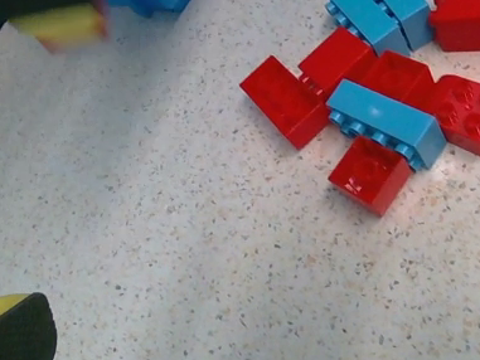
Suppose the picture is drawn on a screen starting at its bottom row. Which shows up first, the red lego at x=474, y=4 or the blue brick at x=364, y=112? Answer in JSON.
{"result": "the blue brick"}
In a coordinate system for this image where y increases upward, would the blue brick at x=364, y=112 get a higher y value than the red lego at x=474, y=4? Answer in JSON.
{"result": "no"}
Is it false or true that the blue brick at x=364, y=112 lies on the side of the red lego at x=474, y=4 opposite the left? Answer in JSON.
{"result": "false"}
